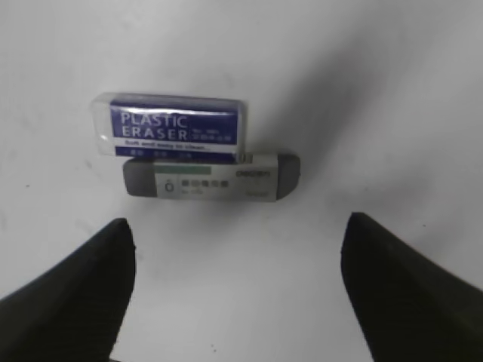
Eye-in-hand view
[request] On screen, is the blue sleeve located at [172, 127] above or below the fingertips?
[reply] above
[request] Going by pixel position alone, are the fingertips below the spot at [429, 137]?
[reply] yes
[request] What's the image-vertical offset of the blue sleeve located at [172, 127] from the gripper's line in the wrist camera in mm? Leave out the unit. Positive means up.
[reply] +33
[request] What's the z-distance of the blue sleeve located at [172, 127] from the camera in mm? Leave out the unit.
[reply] 126
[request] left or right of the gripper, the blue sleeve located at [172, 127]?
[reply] left
